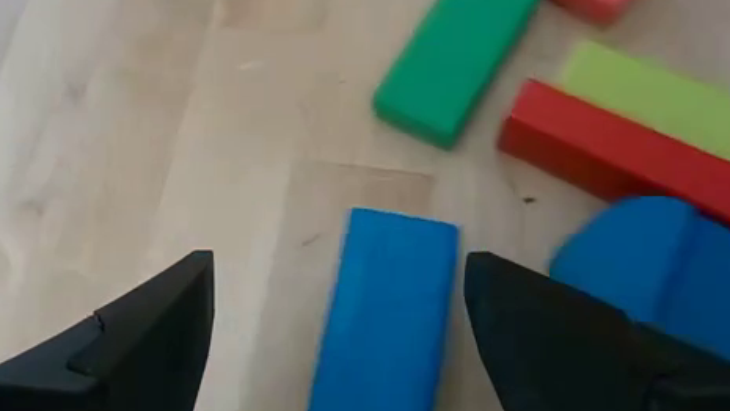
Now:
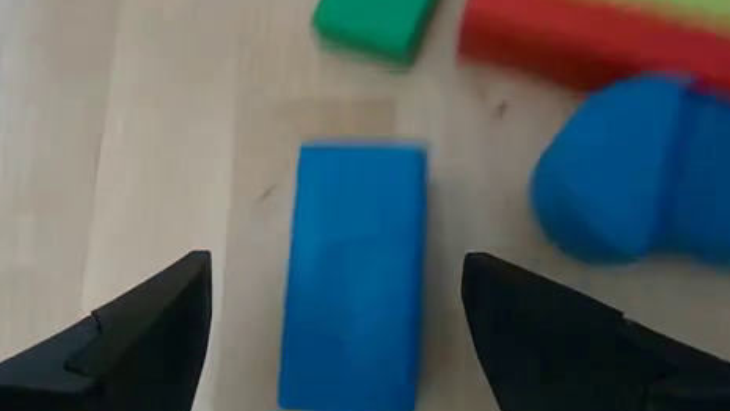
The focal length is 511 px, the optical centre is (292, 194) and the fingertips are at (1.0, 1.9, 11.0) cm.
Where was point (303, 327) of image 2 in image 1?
[334, 370]
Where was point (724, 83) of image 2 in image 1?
out of view
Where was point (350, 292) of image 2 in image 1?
[381, 345]
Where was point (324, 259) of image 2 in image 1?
[361, 312]
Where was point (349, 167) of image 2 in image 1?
[393, 234]
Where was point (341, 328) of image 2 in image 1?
[370, 376]
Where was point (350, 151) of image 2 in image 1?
[396, 221]
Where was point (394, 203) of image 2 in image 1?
[429, 272]
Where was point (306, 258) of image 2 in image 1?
[344, 311]
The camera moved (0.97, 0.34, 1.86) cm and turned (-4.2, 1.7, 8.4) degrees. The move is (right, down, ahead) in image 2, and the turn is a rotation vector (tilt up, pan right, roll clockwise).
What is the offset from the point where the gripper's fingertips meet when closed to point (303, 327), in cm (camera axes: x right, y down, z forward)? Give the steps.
Match in image 1: (334, 370)
Lens distortion: small
With the camera's turn undone = (334, 370) rotated by (4.2, -1.7, -8.4) degrees = (340, 322)
Disparity in x = 340 − 303 = 37 px
Pixels from centre = 340 − 292 = 48 px
Depth = (focal length × move right − pixels from centre × move ahead) ÷ disparity = (511 × 0.97 − 48 × 1.86) ÷ 37 = (495.67 − 89.28) ÷ 37 = 406.39 ÷ 37 = 11.0 cm
Right of the camera = (x − centre x) × depth ÷ focal length = (303 − 292) × 11.0 ÷ 511 = 0.2 cm
Down from the camera = (y − centre y) × depth ÷ focal length = (327 − 194) × 11.0 ÷ 511 = 2.9 cm
From the fingertips = (right, down, depth) − fingertips = (0.2, 2.9, 11.0) − (1.0, 1.9, 11.0) = (-0.8, 1.0, 0.0) cm
Between the fingers? yes
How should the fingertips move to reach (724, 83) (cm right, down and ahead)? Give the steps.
Match in image 1: out of view, so can't triangulate
Estimated depth ≈ 10.7 cm
Right of the camera ≈ 9.2 cm
Down from the camera ≈ -2.4 cm
From the fingertips = (right, down, depth) − fingertips = (9.2, -2.4, 10.7) − (1.0, 1.9, 11.0) = (8.2, -4.3, -0.3) cm
Between the fingers? no
